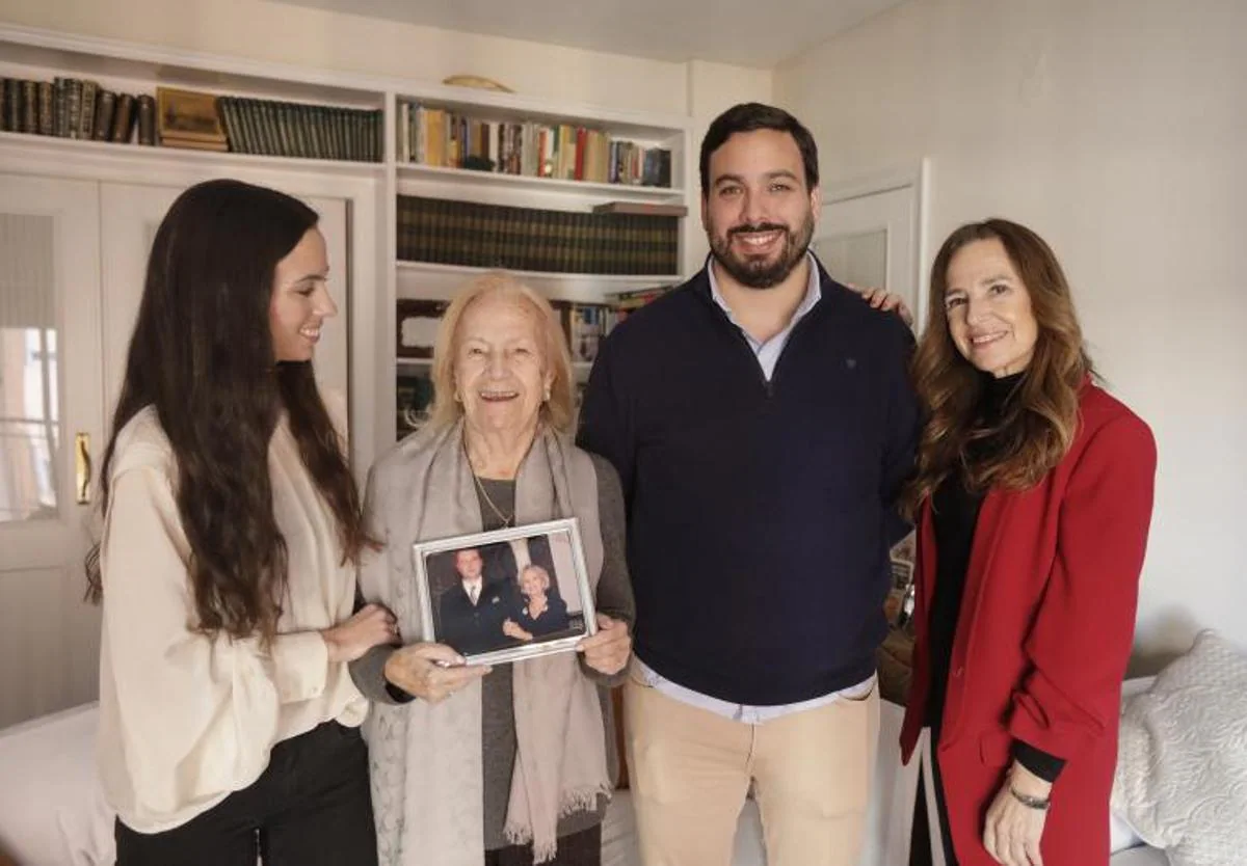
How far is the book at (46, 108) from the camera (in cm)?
337.7
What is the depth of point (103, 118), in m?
3.461
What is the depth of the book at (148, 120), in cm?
352.9
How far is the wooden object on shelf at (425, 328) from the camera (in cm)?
393.2
